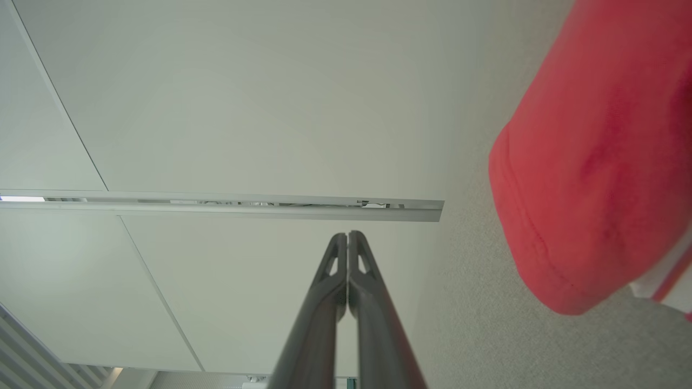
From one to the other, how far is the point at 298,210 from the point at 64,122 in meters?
0.66

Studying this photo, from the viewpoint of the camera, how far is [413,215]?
2.686ft

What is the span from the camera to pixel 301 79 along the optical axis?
2.036ft

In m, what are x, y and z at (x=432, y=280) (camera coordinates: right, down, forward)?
(0.147, 0.112, 0.450)

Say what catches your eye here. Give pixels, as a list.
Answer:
- red garment (594, 158)

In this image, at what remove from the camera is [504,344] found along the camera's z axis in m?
0.23

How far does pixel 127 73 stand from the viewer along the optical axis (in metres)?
0.62

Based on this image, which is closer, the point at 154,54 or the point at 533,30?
the point at 533,30

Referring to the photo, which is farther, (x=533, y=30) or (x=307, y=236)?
(x=307, y=236)

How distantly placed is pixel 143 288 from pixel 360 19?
1098 mm

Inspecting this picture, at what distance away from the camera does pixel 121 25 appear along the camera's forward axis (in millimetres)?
567

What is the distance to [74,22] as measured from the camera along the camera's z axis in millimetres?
562

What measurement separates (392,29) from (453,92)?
0.648 feet

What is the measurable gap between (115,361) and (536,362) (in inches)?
63.29

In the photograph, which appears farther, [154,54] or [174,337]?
[174,337]

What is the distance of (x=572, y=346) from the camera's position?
16.4 centimetres

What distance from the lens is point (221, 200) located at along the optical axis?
2.609 ft

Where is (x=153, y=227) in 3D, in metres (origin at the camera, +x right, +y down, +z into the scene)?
(-0.609, 0.041, 0.832)
